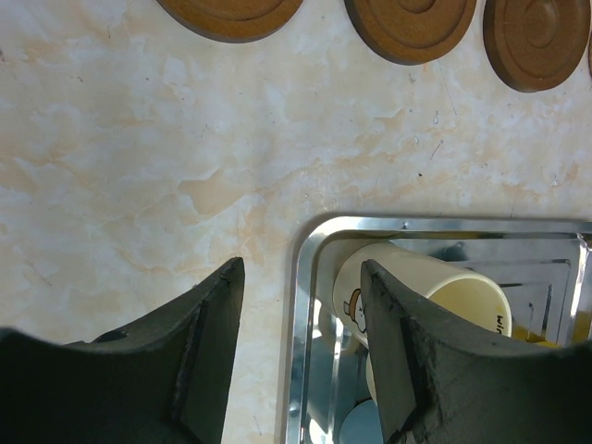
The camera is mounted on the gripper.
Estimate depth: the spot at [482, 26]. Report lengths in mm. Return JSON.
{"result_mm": 291}
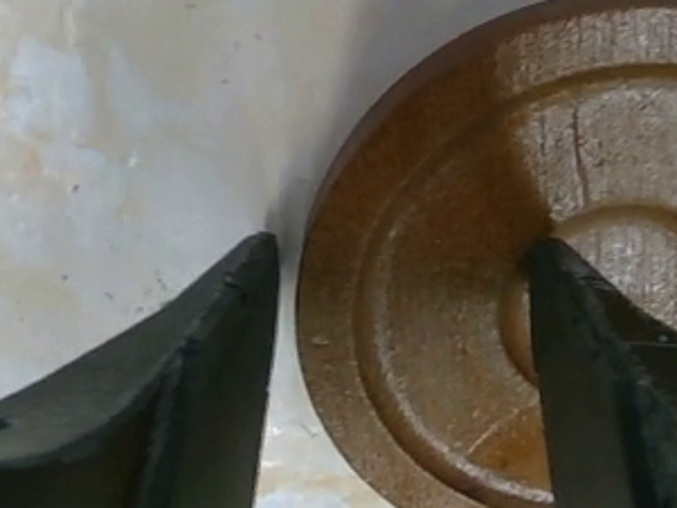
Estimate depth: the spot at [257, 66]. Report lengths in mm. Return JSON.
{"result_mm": 138}
